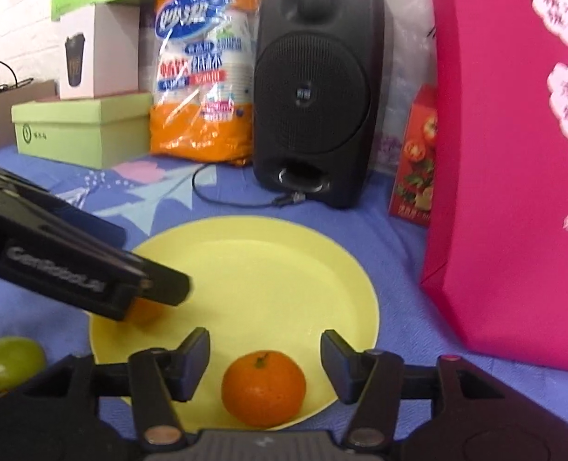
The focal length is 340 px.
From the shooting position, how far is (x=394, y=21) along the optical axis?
345 millimetres

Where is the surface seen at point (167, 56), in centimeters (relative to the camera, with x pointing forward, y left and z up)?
(38.8, 14.5, 22.6)

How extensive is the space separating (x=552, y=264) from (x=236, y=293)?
0.220 meters

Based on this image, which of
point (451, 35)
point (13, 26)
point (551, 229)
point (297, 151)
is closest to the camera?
point (551, 229)

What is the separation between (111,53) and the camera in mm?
423

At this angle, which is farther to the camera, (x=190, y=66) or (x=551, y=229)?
(x=190, y=66)

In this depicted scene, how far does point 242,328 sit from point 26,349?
13.8 centimetres

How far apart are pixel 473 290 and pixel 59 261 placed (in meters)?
0.210

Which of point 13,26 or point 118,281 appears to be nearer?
point 118,281

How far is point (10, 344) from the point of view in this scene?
0.149 meters

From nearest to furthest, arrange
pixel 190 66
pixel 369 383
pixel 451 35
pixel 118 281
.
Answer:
pixel 369 383
pixel 118 281
pixel 451 35
pixel 190 66

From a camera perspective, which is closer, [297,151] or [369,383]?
[369,383]

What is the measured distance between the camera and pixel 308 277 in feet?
0.837

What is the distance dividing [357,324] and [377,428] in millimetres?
157

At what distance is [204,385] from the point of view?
173mm

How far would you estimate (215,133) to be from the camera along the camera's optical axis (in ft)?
1.312

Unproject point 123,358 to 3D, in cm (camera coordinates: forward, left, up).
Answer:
(17.8, 9.4, -7.4)

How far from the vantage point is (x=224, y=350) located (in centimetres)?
19.7

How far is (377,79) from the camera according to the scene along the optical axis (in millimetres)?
283

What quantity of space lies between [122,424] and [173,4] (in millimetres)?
451

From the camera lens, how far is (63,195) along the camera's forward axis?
1.129ft

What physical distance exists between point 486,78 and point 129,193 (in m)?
0.354

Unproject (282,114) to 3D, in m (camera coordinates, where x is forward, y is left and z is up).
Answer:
(0.324, 0.000, 0.112)
